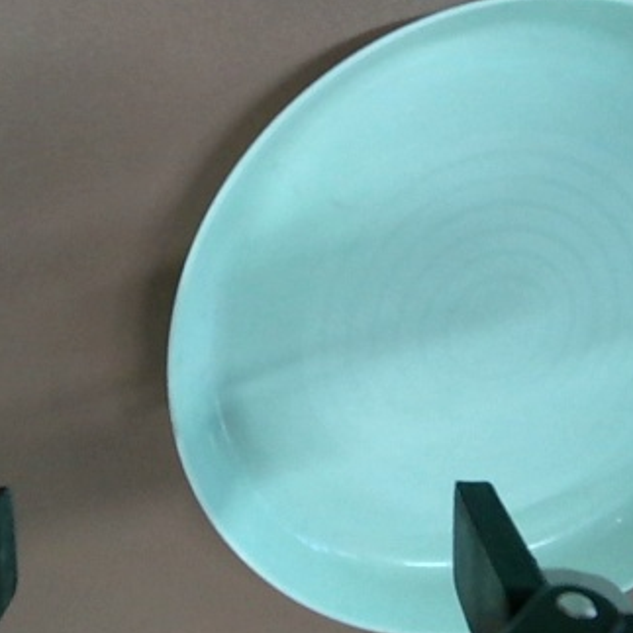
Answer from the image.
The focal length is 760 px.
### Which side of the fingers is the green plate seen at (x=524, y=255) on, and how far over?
Right: 7.7 cm.

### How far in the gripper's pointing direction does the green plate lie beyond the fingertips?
5.1 cm.

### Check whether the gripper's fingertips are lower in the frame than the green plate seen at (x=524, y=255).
Yes.

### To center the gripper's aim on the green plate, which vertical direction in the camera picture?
Up.

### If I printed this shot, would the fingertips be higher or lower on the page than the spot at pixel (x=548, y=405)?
Lower.

